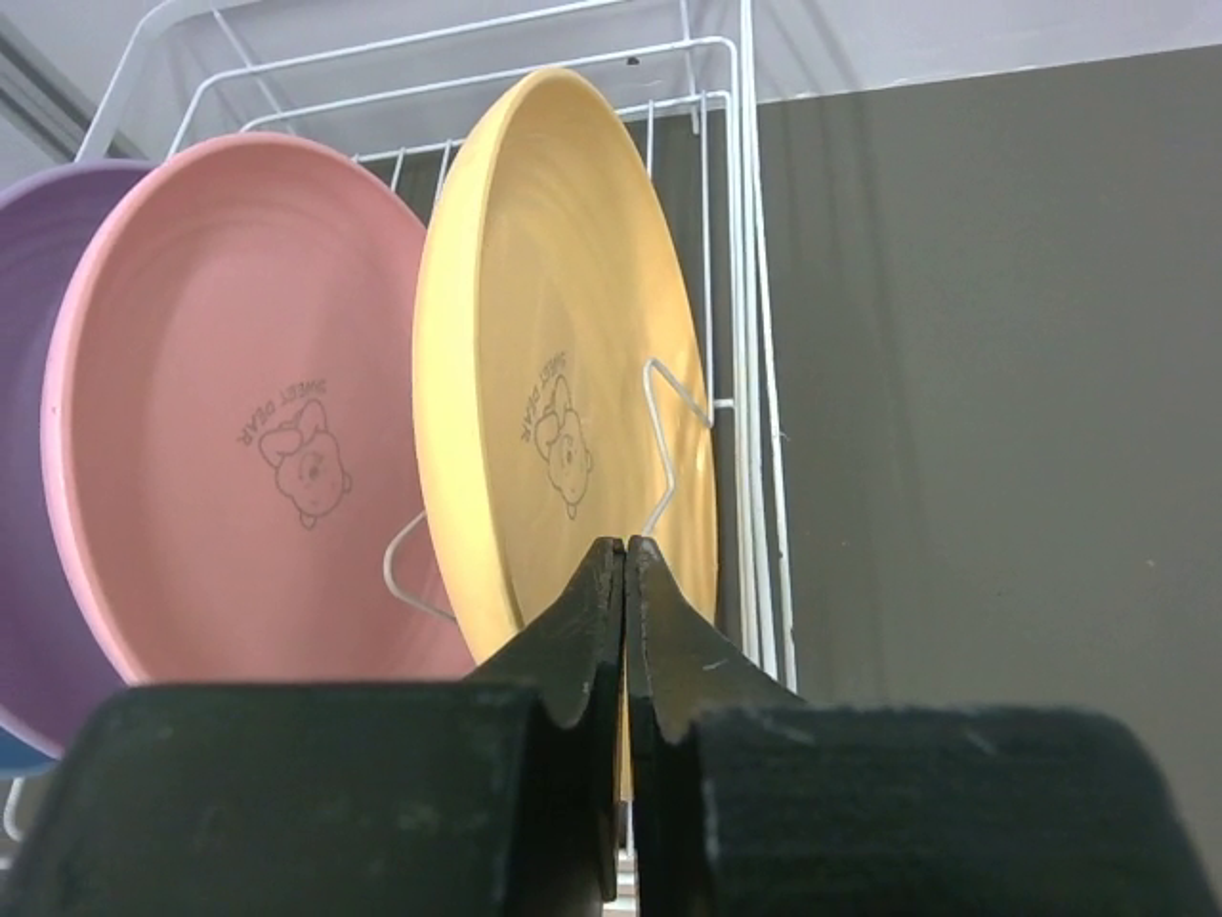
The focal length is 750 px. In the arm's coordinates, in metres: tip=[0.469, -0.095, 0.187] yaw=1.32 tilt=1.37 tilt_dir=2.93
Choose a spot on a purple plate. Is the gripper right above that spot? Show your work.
Purple plate: pixel (58, 677)
Spot straight below the gripper: (707, 705)
Gap right in the image ≈ -0.159 m
Gap up in the image ≈ -0.014 m (measured parallel to the ground, though from here the point appears above the landing spot)
Image right, in the arm's axes = (cos(yaw), sin(yaw)) = (cos(1.32), sin(1.32)) = (0.248, 0.969)
Image up, in the arm's axes = (-sin(yaw), cos(yaw)) = (-0.969, 0.248)
Move = gap right * image right + gap up * image up = -0.159 * (0.248, 0.969) + (-0.014) * (-0.969, 0.248) = (-0.026, -0.158) m
New position = tip + move = (0.469, -0.095) + (-0.026, -0.158) = (0.443, -0.253) m
Distance to move = sqrt((-0.026)^2 + (-0.158)^2) = 0.160 m
Lined up (within 0.02 m)? 0.160 >= 0.02, so no
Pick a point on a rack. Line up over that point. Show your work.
Rack: pixel (694, 75)
Spot straight below the gripper: (707, 705)
Gap right in the image ≈ 0.012 m
Gap up in the image ≈ 0.319 m
Image right, in the arm's axes = (cos(yaw), sin(yaw)) = (cos(1.32), sin(1.32)) = (0.248, 0.969)
Image up, in the arm's axes = (-sin(yaw), cos(yaw)) = (-0.969, 0.248)
Move = gap right * image right + gap up * image up = 0.012 * (0.248, 0.969) + 0.319 * (-0.969, 0.248) = (-0.306, 0.091) m
New position = tip + move = (0.469, -0.095) + (-0.306, 0.091) = (0.163, -0.004) m
Distance to move = sqrt((-0.306)^2 + 0.091^2) = 0.319 m
Lined up before the move (within 0.02 m)? 0.319 >= 0.02, so no
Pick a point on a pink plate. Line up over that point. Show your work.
Pink plate: pixel (231, 476)
Spot straight below the gripper: (707, 705)
Gap right in the image ≈ -0.122 m
Gap up in the image ≈ 0.043 m
Image right, in the arm's axes = (cos(yaw), sin(yaw)) = (cos(1.32), sin(1.32)) = (0.248, 0.969)
Image up, in the arm's axes = (-sin(yaw), cos(yaw)) = (-0.969, 0.248)
Move = gap right * image right + gap up * image up = -0.122 * (0.248, 0.969) + 0.043 * (-0.969, 0.248) = (-0.072, -0.108) m
New position = tip + move = (0.469, -0.095) + (-0.072, -0.108) = (0.397, -0.203) m
Distance to move = sqrt((-0.072)^2 + (-0.108)^2) = 0.130 m
Lined up before the move (within 0.02 m)? 0.130 >= 0.02, so no
